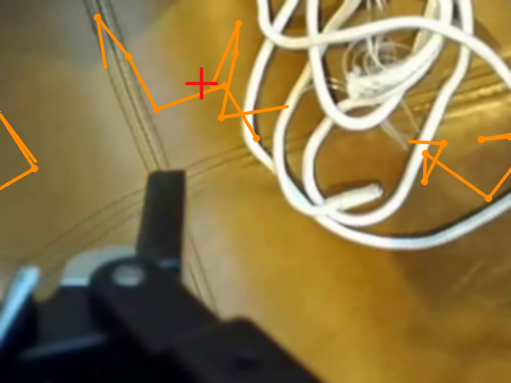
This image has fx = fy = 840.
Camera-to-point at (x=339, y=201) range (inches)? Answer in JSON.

{"answer_in": 18.6}

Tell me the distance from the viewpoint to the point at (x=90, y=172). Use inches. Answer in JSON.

{"answer_in": 17.1}

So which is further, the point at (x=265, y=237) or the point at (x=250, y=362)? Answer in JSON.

{"answer": "point at (x=265, y=237)"}

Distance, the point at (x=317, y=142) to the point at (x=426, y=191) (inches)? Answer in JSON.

{"answer_in": 2.6}

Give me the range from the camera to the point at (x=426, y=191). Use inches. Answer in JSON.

{"answer_in": 18.2}

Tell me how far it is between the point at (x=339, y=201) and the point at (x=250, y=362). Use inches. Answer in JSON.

{"answer_in": 15.0}

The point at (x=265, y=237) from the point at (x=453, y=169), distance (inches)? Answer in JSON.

{"answer_in": 4.4}

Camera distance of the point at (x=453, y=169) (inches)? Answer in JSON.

{"answer_in": 17.9}

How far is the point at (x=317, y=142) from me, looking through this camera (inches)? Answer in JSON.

{"answer_in": 18.3}

